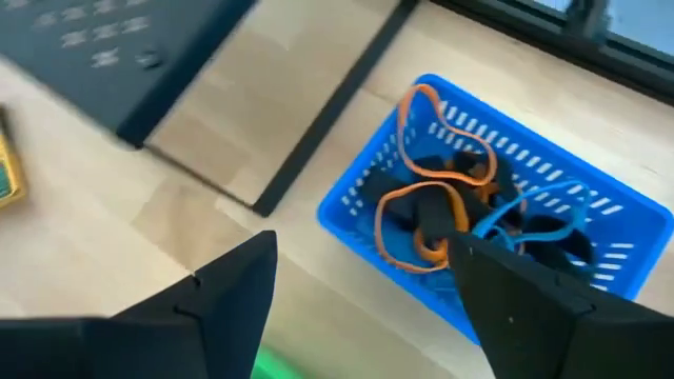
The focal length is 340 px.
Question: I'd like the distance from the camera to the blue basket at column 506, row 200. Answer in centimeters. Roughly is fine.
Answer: In camera coordinates, the blue basket at column 506, row 200 has a depth of 20 centimetres.

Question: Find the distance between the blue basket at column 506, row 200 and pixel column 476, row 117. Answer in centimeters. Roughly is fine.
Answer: Straight-line distance, the blue basket at column 506, row 200 to pixel column 476, row 117: 5 centimetres.

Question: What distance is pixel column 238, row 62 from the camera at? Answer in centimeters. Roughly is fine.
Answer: Seen from the camera, pixel column 238, row 62 lies at a depth of 29 centimetres.

